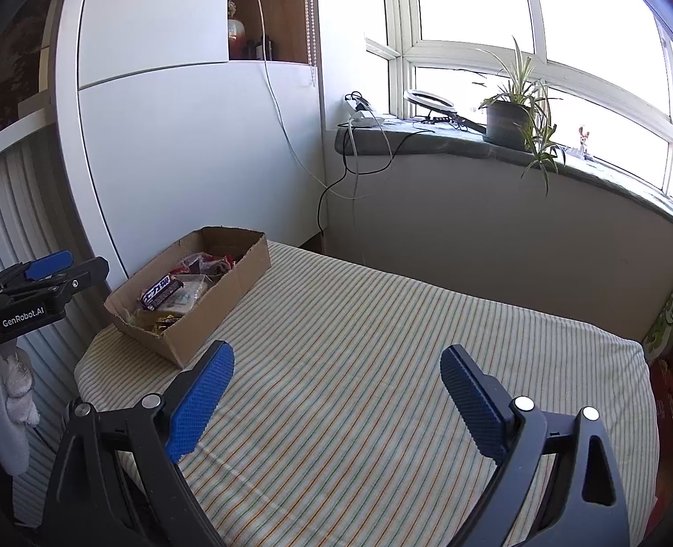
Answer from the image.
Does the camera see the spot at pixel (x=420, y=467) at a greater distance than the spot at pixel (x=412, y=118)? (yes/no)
No.
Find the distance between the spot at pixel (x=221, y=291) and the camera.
34.1 cm.
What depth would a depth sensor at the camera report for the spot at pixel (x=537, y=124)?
37.1 cm.
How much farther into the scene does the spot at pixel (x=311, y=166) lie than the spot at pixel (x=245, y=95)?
26.6 cm.
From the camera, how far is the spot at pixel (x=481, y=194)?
56.5 cm.
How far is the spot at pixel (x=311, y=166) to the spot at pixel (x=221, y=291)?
51.7 cm.
